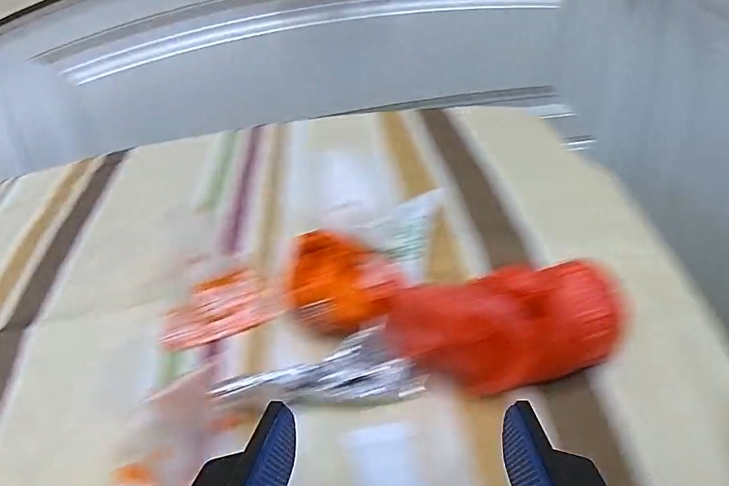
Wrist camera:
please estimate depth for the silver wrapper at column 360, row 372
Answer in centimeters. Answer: The range from the camera to the silver wrapper at column 360, row 372 is 19.3 centimeters.
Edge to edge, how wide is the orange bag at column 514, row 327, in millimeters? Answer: The real-world width of the orange bag at column 514, row 327 is close to 45 millimeters.
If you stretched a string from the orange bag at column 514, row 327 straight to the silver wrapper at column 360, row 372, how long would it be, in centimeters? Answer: The segment joining the orange bag at column 514, row 327 and the silver wrapper at column 360, row 372 has a length of 6.2 centimeters.
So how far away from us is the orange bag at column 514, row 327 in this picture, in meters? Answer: Along the camera's viewing axis, the orange bag at column 514, row 327 is 0.176 meters out.
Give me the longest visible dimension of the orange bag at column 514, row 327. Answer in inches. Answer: At full length, the orange bag at column 514, row 327 measures close to 3.6 inches.
